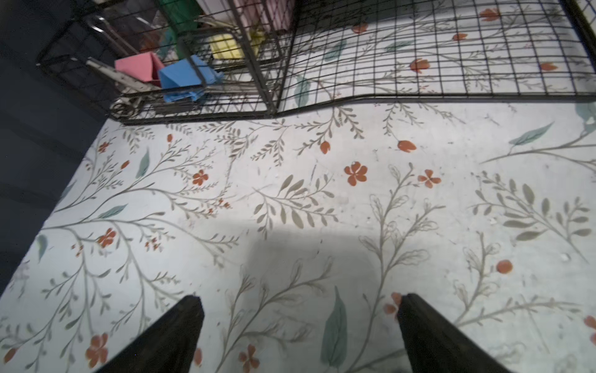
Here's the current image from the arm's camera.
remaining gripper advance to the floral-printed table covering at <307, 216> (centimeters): 5.6
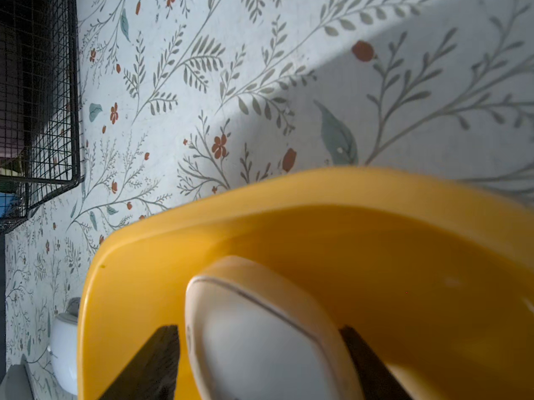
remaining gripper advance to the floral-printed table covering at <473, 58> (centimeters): 3.1
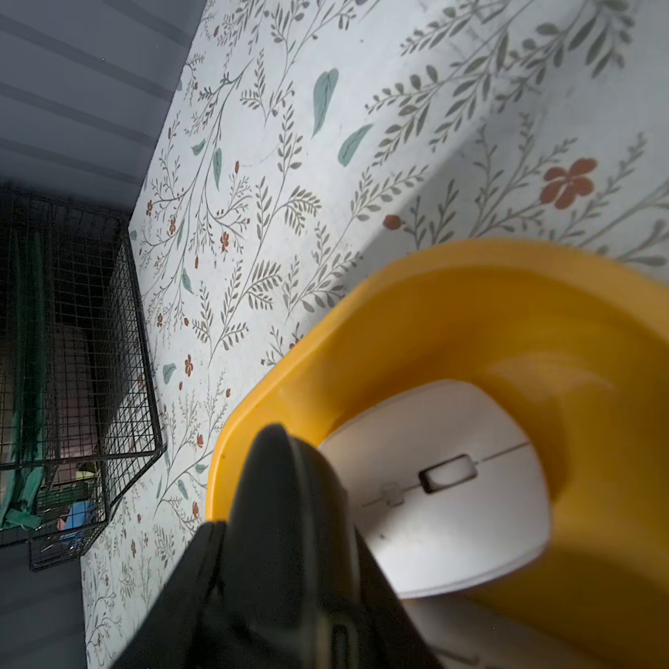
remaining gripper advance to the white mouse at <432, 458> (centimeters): 2.9
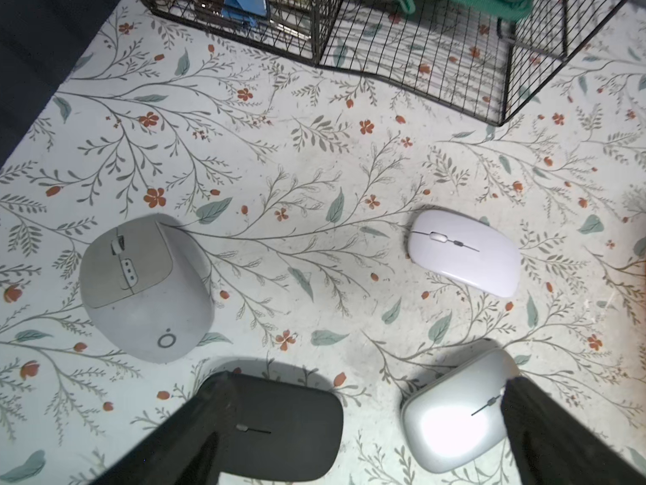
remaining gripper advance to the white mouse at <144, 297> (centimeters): 9.4
